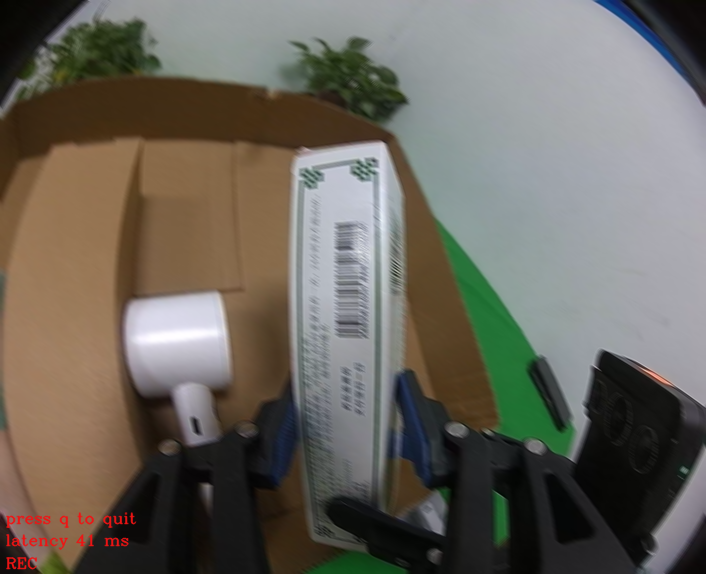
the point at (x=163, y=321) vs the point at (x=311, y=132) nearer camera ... the point at (x=163, y=321)
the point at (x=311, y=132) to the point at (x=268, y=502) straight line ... 31.7 cm
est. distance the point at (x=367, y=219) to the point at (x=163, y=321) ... 11.4 cm
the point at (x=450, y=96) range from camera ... 58.0 cm
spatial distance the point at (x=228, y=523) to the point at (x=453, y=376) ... 23.1 cm
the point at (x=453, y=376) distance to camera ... 23.7 cm
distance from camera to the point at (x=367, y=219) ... 8.7 cm
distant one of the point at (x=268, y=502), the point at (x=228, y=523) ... the point at (x=268, y=502)
